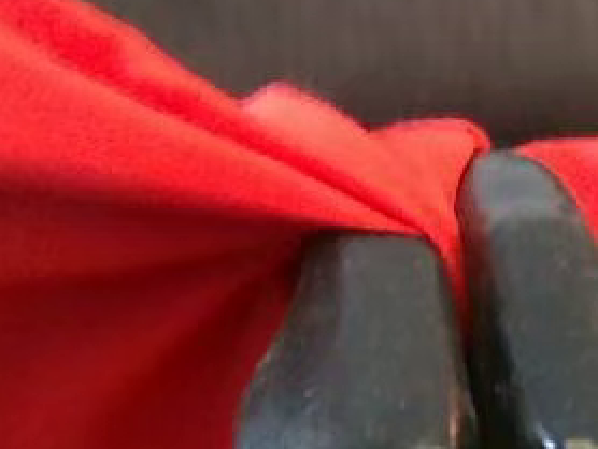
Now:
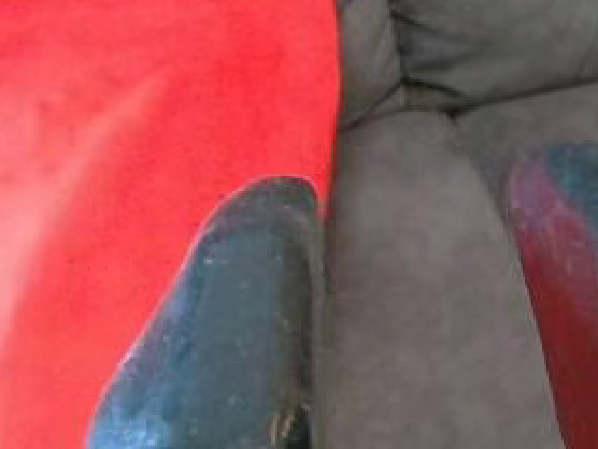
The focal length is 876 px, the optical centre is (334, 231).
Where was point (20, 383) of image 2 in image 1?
out of view
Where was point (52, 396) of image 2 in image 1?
out of view
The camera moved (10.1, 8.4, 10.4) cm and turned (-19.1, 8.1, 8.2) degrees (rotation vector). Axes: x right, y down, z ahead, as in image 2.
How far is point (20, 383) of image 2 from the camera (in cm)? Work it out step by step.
Match in image 1: out of view, so can't triangulate
Depth ≈ 29.0 cm
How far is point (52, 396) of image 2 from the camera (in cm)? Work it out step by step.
Match in image 1: out of view, so can't triangulate
Depth ≈ 28.6 cm
